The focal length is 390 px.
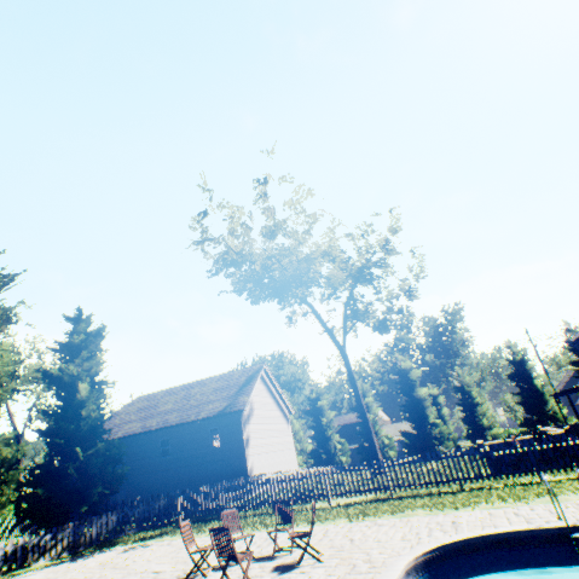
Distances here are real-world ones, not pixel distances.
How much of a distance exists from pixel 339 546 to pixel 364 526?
7.09 feet

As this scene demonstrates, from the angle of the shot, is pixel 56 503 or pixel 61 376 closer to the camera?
pixel 56 503

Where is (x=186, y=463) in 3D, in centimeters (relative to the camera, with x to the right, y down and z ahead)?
(-854, 1430, 3122)

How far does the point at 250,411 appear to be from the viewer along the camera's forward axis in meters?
32.5

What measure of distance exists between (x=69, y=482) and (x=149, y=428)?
52.1 feet

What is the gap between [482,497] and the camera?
43.2 feet

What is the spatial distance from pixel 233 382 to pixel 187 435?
19.8ft

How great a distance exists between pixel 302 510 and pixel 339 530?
5812 millimetres

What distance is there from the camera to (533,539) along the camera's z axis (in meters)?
8.69

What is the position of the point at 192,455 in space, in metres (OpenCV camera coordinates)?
(-8.04, 13.60, 31.23)

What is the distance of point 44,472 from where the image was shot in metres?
18.5

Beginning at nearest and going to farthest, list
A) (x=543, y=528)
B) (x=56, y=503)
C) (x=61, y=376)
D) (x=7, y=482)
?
(x=543, y=528)
(x=7, y=482)
(x=56, y=503)
(x=61, y=376)

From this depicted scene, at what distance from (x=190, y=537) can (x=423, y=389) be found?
128 feet

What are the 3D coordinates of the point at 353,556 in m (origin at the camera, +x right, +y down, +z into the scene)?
(1.33, 5.82, 8.68)

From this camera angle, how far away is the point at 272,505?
58.7 feet

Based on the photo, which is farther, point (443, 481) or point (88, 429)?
point (88, 429)

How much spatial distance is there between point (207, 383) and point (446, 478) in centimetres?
2578

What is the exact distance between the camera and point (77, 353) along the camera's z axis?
2160 centimetres

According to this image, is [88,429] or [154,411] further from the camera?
[154,411]

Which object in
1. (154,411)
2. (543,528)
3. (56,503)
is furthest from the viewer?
(154,411)

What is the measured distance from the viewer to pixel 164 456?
116ft

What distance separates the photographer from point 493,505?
39.1 ft

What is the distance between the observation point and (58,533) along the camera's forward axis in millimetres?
15062
